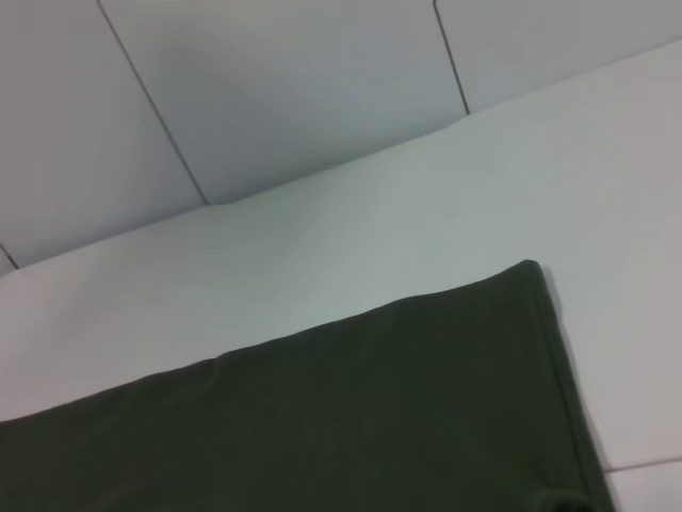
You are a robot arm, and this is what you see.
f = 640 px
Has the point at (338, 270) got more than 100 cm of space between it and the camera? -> no
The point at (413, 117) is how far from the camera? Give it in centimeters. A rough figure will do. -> 82 cm, roughly.
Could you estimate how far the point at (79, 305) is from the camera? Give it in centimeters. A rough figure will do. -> Around 79 cm.
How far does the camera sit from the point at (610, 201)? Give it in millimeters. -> It's about 517 mm away.
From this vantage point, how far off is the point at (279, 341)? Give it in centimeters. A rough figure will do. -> The camera is 52 cm from the point at (279, 341).
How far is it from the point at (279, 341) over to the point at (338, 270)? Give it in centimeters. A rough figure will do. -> Around 10 cm.
